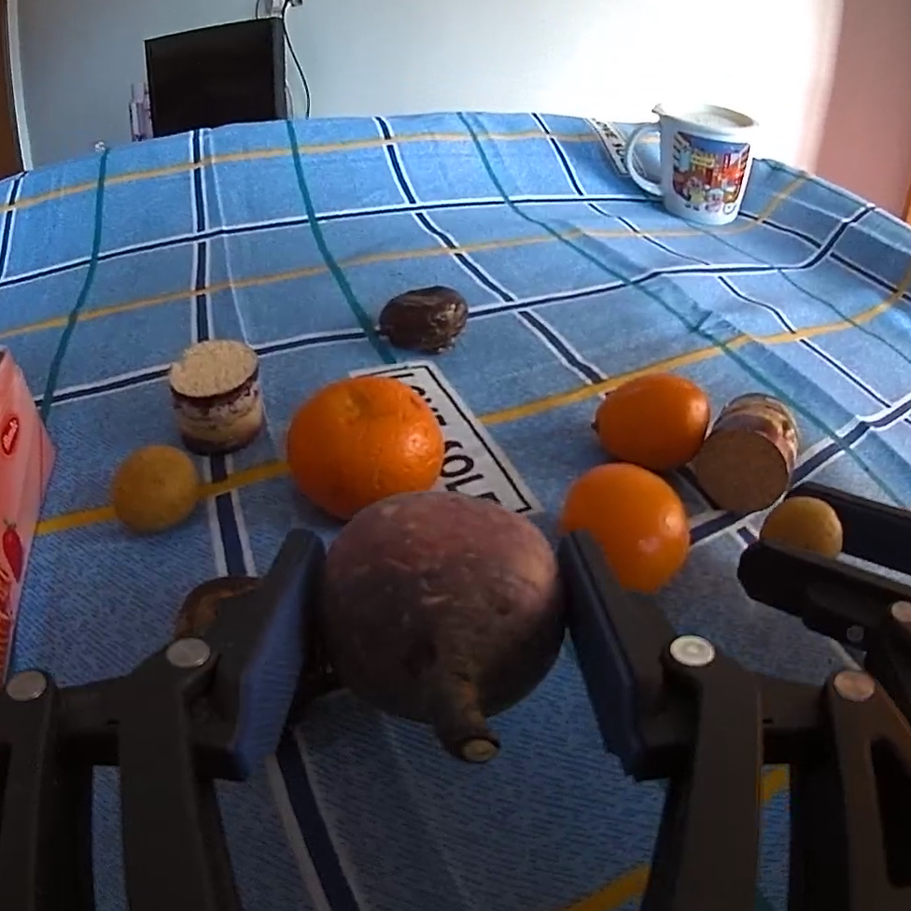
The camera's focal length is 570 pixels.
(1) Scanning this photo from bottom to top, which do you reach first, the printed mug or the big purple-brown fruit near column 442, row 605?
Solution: the big purple-brown fruit
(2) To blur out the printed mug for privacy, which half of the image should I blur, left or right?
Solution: right
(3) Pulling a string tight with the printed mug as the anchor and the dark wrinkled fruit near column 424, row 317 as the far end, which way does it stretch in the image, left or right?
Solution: left
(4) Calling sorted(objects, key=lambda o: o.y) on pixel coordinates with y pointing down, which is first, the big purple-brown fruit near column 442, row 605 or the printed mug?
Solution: the printed mug
